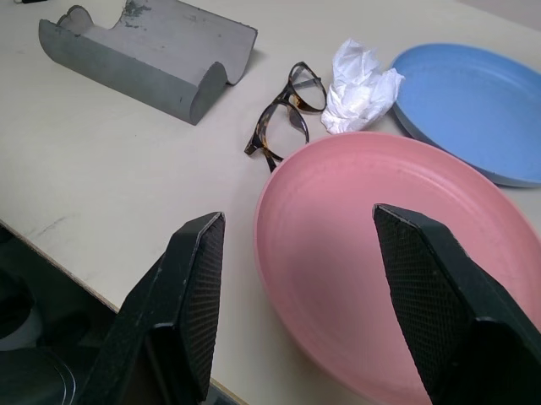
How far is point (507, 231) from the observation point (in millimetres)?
253

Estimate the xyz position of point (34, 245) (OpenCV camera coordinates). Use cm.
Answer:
(-15.2, 2.9, 21.3)

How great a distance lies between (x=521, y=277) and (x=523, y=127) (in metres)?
0.191

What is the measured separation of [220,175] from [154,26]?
0.676 ft

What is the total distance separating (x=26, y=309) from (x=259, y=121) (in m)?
0.649

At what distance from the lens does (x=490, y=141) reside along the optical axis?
12.73 inches

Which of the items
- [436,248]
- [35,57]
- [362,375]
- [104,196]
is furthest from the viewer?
[35,57]

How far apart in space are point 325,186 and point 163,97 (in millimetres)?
156

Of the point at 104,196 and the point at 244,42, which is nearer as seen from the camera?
the point at 104,196

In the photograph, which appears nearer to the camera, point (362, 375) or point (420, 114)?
point (362, 375)

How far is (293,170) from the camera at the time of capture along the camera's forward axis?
0.242 metres

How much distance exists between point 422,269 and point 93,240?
210 mm

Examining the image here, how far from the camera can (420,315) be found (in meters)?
0.074

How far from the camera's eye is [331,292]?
213 mm

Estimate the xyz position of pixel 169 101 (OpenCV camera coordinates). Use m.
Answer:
(-0.083, -0.085, 0.281)

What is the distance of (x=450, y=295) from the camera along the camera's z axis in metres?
0.063

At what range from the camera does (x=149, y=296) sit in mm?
63

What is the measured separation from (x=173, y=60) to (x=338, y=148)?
18.9 centimetres

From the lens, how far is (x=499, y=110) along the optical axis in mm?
355

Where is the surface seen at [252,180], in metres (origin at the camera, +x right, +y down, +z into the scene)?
(-0.012, -0.016, 0.263)

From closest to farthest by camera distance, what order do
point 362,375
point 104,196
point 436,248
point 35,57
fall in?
point 436,248
point 362,375
point 104,196
point 35,57

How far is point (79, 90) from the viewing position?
296 mm

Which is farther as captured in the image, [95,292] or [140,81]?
[140,81]
